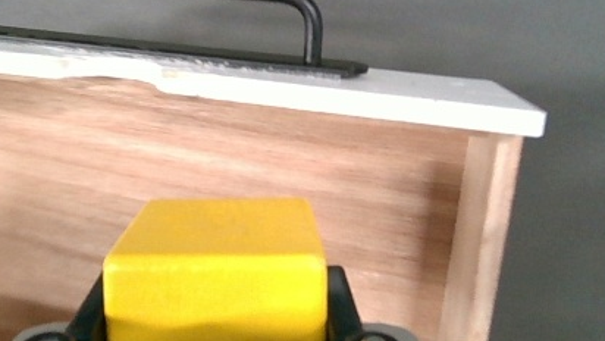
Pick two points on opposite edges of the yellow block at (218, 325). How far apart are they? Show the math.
True size ≈ 4.7 cm
Opposite edges: (107, 325), (325, 325)
Apparent size = 325 - 107 = 218 px
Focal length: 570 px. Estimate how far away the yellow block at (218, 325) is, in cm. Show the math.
Distance = focal length · true size / apparent size = 570 · 4.7 / 218 = 12.3 cm
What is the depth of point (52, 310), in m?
0.32
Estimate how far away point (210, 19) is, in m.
0.39
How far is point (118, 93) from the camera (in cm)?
29.0
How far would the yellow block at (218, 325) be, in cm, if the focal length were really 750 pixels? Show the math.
Distance = focal length · true size / apparent size = 750 · 4.7 / 218 = 16.2 cm
